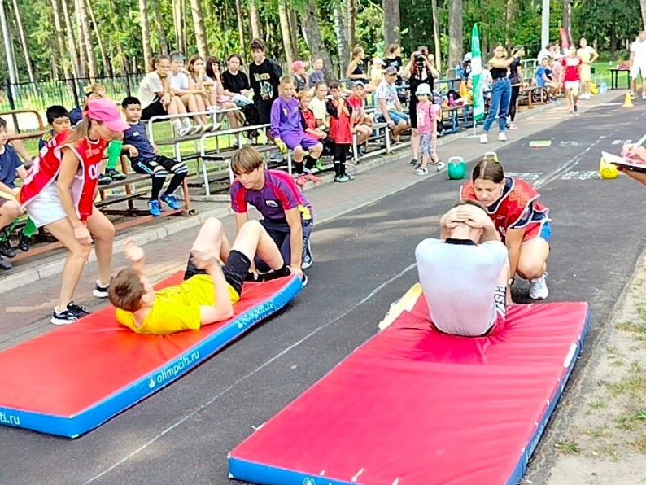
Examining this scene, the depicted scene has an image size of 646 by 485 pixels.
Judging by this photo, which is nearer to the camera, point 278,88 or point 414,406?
point 414,406

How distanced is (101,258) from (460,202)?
3406mm

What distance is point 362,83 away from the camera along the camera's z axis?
1331 centimetres

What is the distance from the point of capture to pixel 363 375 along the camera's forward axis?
157 inches

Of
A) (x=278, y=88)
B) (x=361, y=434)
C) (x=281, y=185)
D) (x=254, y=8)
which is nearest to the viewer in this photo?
(x=361, y=434)

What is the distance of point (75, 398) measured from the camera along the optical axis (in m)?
3.99

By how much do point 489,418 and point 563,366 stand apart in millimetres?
726

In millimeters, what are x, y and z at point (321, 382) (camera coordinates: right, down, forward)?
(-7, 786, 3980)

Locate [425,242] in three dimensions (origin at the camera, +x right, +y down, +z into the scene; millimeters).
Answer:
(618, 2, 4243)

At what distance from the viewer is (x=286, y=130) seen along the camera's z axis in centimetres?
1066

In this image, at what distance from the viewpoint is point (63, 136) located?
18.3ft

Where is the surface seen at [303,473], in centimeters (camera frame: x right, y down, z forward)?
(-9, 100, 305)

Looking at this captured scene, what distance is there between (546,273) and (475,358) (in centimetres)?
193

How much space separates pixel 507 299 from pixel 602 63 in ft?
166

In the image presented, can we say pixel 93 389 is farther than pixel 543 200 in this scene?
No

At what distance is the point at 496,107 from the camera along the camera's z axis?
14.9 meters

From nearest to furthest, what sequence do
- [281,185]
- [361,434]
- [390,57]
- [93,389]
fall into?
[361,434]
[93,389]
[281,185]
[390,57]

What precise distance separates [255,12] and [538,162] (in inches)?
753

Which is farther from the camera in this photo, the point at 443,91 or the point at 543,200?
the point at 443,91

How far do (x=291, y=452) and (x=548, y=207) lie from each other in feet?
20.7

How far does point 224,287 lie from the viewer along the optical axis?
498cm

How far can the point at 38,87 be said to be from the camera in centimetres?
2079

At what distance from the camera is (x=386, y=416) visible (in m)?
3.49
